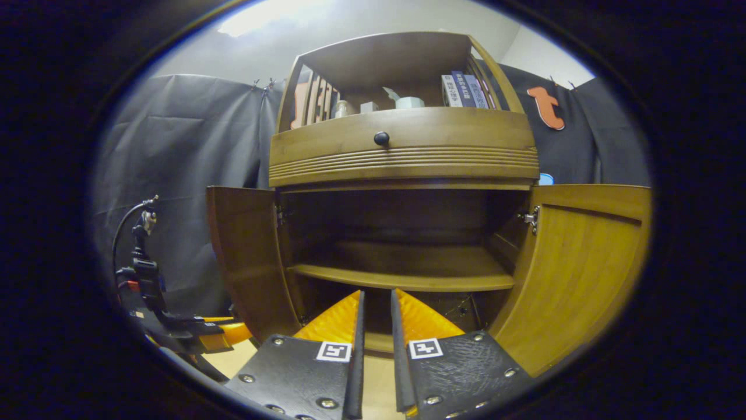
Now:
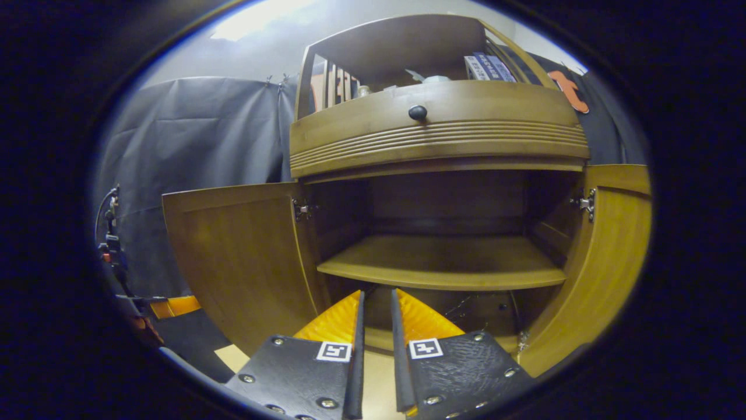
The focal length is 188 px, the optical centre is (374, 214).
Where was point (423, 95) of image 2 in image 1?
[391, 120]
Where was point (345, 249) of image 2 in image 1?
[316, 253]
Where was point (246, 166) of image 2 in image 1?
[225, 169]
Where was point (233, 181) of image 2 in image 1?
[212, 182]
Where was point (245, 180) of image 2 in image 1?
[223, 182]
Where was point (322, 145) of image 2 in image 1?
[298, 160]
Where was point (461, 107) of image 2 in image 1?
[422, 133]
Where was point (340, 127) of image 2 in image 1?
[316, 145]
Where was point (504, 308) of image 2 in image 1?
[465, 309]
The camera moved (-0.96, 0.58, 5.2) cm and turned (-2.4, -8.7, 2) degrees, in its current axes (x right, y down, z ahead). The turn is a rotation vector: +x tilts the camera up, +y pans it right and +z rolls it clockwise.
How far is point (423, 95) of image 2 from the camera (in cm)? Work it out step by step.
Same point in image 1: (391, 120)
Lens distortion: too large to triangulate
Depth ≈ 22.3 cm
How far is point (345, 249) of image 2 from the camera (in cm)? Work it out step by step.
Same point in image 1: (316, 253)
Lens distortion: too large to triangulate
Depth ≈ 50.8 cm
